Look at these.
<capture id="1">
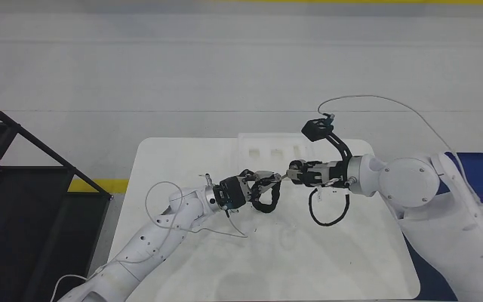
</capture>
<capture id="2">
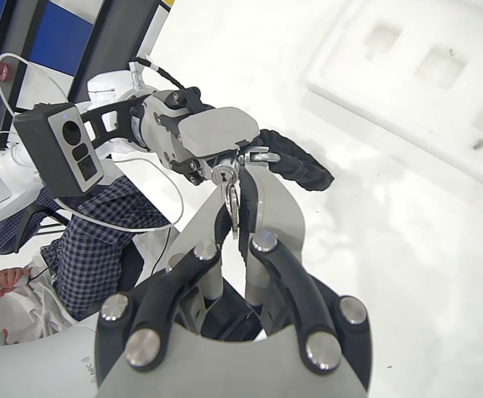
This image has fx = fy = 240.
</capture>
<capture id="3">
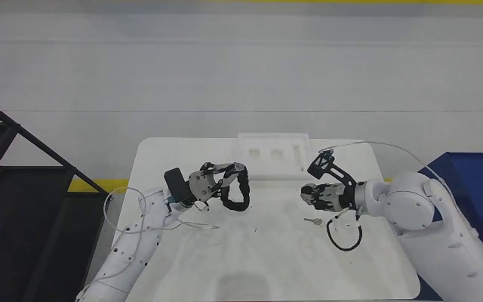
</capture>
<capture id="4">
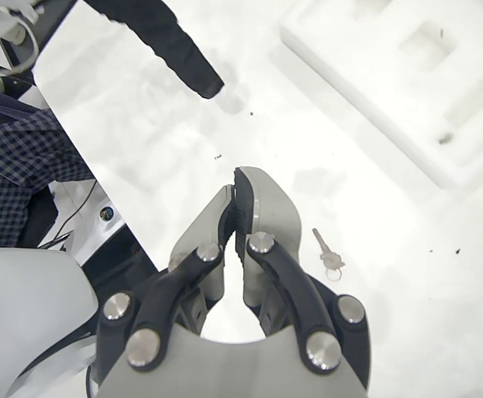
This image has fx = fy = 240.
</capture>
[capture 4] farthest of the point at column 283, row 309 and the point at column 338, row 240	the point at column 338, row 240
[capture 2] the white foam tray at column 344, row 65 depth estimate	350 mm
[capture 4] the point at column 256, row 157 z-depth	365 mm
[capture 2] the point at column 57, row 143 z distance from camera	166 mm
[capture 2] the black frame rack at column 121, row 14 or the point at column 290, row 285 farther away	the black frame rack at column 121, row 14
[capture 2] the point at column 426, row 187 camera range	341 mm
